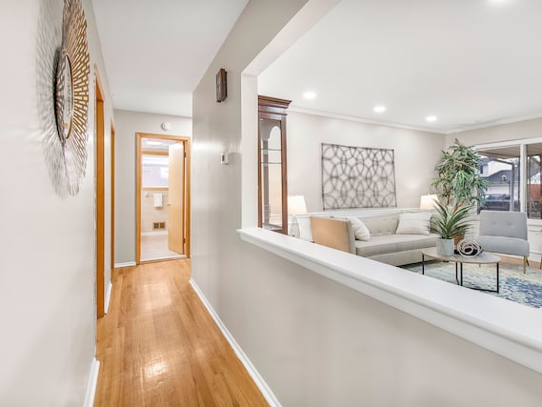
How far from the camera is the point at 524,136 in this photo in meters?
4.89

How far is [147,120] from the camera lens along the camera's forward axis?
4.60 metres

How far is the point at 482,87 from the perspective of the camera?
11.5 ft

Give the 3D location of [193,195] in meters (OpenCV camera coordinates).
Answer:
(-0.96, -0.09, 3.58)

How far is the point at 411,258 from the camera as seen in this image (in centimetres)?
403

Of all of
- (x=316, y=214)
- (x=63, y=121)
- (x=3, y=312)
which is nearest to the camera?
(x=3, y=312)

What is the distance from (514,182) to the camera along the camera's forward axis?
201 inches

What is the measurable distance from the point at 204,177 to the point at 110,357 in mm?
1724

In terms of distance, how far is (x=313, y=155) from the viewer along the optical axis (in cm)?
463

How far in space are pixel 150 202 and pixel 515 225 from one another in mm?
7870

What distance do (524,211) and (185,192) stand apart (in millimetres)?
6055

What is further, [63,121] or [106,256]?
[106,256]

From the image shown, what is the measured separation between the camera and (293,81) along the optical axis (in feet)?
11.3

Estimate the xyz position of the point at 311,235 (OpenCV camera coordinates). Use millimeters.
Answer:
(592, 476, 4092)

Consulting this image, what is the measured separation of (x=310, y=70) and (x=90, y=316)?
9.79 ft

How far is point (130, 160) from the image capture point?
4.52 m

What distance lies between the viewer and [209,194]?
284 centimetres

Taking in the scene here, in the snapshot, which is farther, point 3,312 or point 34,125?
point 34,125

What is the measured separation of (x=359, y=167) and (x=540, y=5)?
3.14m

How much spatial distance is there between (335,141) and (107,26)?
354 centimetres

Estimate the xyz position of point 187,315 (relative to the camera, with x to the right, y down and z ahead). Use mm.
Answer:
(-804, 1086, 2747)

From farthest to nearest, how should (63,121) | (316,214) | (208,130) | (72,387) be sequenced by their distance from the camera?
(316,214) → (208,130) → (72,387) → (63,121)

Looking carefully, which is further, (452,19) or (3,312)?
(452,19)
